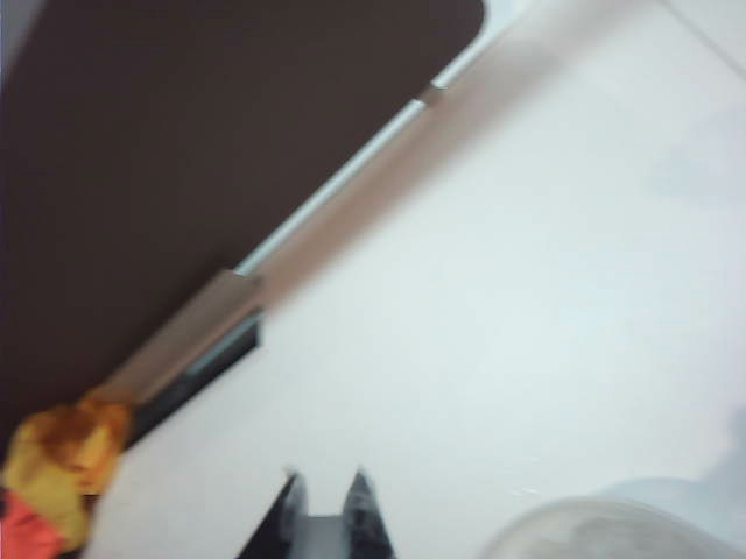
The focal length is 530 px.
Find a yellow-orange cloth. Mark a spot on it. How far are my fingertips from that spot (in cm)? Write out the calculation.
Where the fingertips would meet: pixel (330, 484), depth: about 9.6 cm
Yellow-orange cloth: pixel (65, 447), depth: about 83.4 cm
Forward = object depth - fingertip depth = 83.4 - 9.6 = 73.8 cm
Right of the fingertips: about -48.3 cm
Down from the fingertips: about 22.9 cm
Total distance = sqrt(forward^2 + right^2 + down^2) = sqrt(73.8^2 + (-48.3)^2 + 22.9^2) = 91.1 cm
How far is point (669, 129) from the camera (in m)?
0.363
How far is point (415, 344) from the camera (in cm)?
46.1
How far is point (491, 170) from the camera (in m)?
0.473
